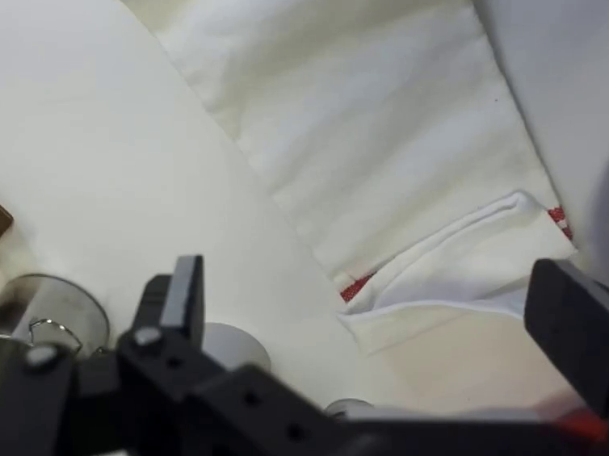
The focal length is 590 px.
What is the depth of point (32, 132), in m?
0.37
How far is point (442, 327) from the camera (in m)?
0.41
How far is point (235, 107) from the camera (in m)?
0.34
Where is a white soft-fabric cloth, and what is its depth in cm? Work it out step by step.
Position in the image: (306, 14)
Opposite edges: (252, 167), (474, 11)
Apparent size = √((474 - 252)² + (167 - 11)²) = 271 px
Physical size ≈ 14.3 cm
Distance = focal length × physical size / apparent size = 590 × 14.3 / 271 = 31.1 cm
